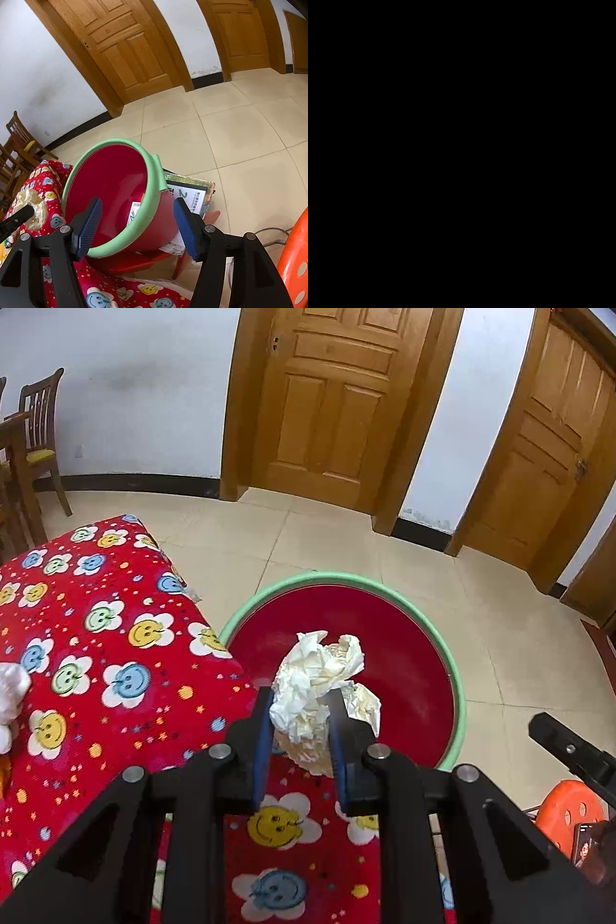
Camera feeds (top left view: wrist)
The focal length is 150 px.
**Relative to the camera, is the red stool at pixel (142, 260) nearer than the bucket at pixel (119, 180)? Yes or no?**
Yes

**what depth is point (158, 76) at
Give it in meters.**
1.514

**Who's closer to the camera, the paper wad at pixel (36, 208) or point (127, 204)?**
paper wad at pixel (36, 208)

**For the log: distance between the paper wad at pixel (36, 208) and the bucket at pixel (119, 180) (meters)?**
0.264

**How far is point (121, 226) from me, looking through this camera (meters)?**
0.428

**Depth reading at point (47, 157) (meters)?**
1.909

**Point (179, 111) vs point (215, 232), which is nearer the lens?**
point (215, 232)

